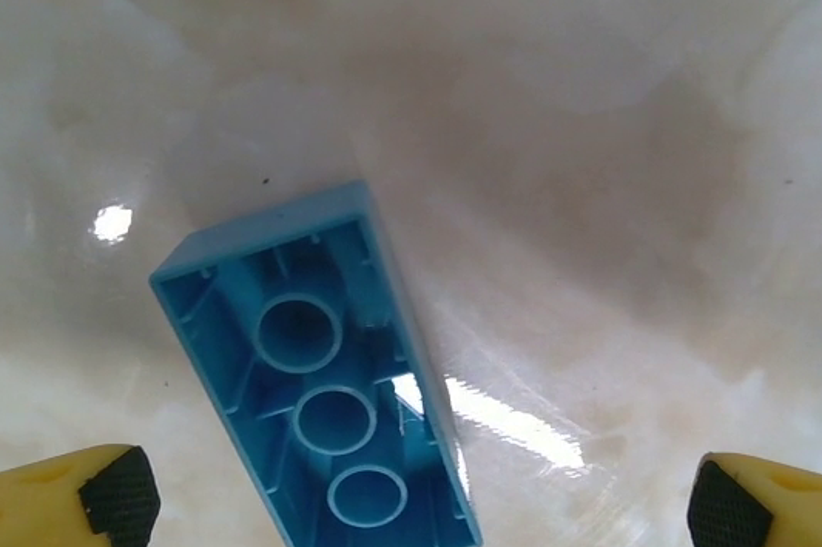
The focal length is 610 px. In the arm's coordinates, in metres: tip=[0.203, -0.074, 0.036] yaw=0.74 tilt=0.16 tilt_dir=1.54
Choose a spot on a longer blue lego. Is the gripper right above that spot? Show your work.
Longer blue lego: at (282, 299)
Spot straight below the gripper: (407, 401)
Offset right in the image ≈ -0.020 m
Offset up in the image ≈ 0.027 m
Image right, in the arm's axes = (cos(yaw), sin(yaw)) = (cos(0.74), sin(0.74)) = (0.738, 0.674)
Image up, in the arm's axes = (-sin(yaw), cos(yaw)) = (-0.674, 0.738)
Move = offset right * image right + offset up * image up = -0.020 * (0.738, 0.674) + 0.027 * (-0.674, 0.738) = (-0.033, 0.006) m
Goal = tip + move = (0.203, -0.074) + (-0.033, 0.006) = (0.170, -0.068) m
Length of the move = sqrt((-0.033)^2 + 0.006^2) = 0.034 m
Lined up (within 0.02 m)? 0.034 >= 0.02, so no
